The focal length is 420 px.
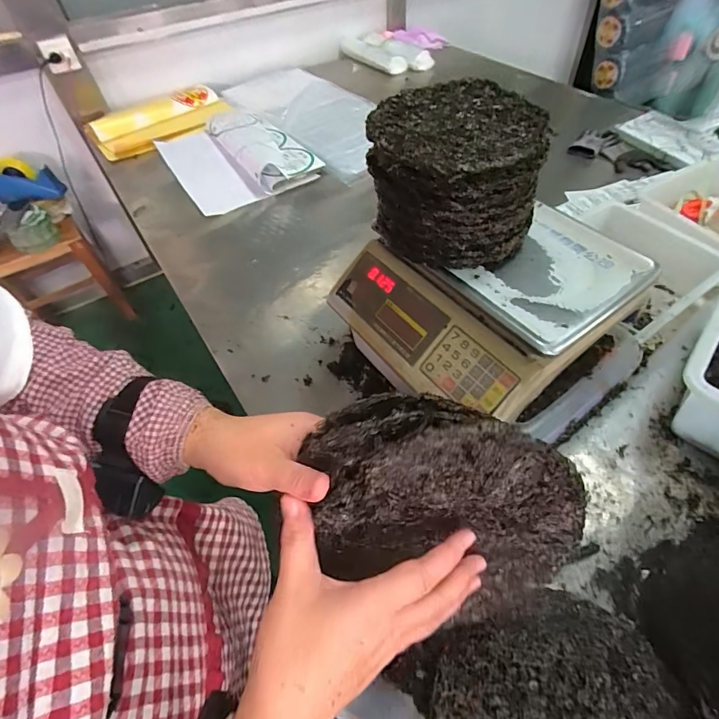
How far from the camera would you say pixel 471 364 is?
0.518 m

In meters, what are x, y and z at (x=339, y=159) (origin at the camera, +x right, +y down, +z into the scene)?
(-0.059, -0.619, 1.289)

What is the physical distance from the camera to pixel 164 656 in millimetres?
321

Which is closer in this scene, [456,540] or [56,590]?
[56,590]

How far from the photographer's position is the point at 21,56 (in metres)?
1.311

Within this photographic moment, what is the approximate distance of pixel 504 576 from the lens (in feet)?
1.128

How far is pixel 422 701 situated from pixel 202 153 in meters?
1.456

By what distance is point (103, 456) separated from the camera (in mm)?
343

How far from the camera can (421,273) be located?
0.578m

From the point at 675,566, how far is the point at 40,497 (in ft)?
1.681

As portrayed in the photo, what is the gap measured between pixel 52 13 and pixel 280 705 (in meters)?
1.802

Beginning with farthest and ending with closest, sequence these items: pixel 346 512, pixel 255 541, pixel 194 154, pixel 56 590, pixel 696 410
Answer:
1. pixel 194 154
2. pixel 255 541
3. pixel 696 410
4. pixel 346 512
5. pixel 56 590

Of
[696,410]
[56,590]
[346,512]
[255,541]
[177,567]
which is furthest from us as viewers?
[255,541]

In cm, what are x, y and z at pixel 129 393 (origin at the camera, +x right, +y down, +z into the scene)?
(-18.3, 2.6, 34.8)

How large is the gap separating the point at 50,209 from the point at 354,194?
109.7 cm

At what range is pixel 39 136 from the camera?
1461 millimetres

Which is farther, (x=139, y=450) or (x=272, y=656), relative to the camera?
(x=139, y=450)

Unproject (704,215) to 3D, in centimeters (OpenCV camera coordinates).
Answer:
(86.0, -35.9, 100.3)

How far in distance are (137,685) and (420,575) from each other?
0.657 ft

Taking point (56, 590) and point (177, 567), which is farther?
point (177, 567)

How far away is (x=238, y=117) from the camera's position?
4.532ft

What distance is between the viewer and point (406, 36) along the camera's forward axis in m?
1.890

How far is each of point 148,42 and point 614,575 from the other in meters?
2.051
